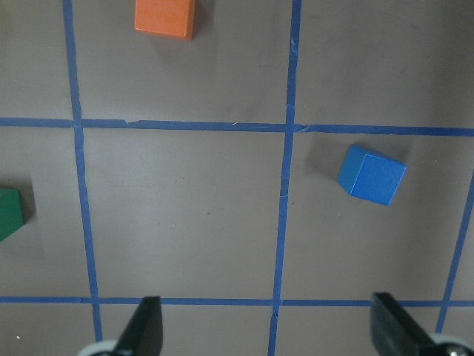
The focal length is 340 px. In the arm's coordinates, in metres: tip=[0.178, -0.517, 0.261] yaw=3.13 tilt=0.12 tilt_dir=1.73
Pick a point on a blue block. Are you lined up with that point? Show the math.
Blue block: at (371, 176)
Where the gripper would land: (244, 176)
Offset right in the image ≈ 0.135 m
Offset up in the image ≈ 0.010 m
Image right, in the arm's axes = (cos(yaw), sin(yaw)) = (cos(3.13), sin(3.13)) = (-1.000, 0.012)
Image up, in the arm's axes = (-sin(yaw), cos(yaw)) = (-0.012, -1.000)
Move = offset right * image right + offset up * image up = 0.135 * (-1.000, 0.012) + 0.010 * (-0.012, -1.000) = (-0.135, -0.008) m
Goal = tip + move = (0.178, -0.517) + (-0.135, -0.008) = (0.043, -0.525) m
Distance to move = sqrt((-0.135)^2 + (-0.008)^2) = 0.135 m
Lined up (within 0.02 m)? 0.135 >= 0.02, so no
